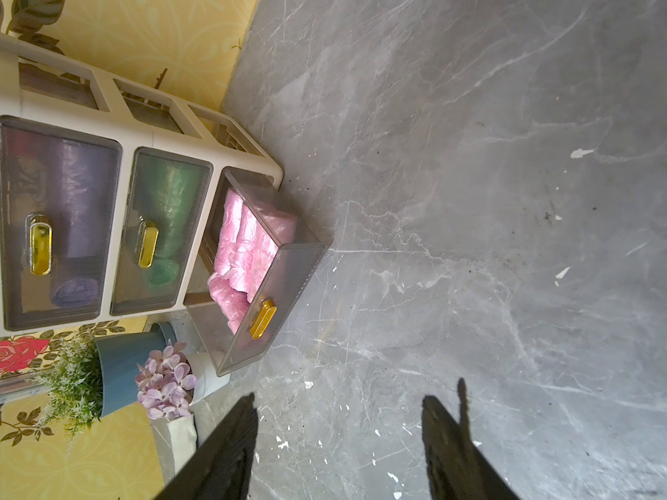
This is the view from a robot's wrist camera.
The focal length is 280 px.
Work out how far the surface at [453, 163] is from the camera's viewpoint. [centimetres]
The surface at [453, 163] sits about 21.7 cm away.

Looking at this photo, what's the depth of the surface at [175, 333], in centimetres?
Approximately 59.3 cm.

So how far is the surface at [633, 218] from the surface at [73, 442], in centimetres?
Close to 102.3 cm.

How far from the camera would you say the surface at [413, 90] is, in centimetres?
Around 23.8 cm.

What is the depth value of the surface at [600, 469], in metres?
The surface at [600, 469] sits about 0.164 m away.

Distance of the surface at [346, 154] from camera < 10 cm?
nope

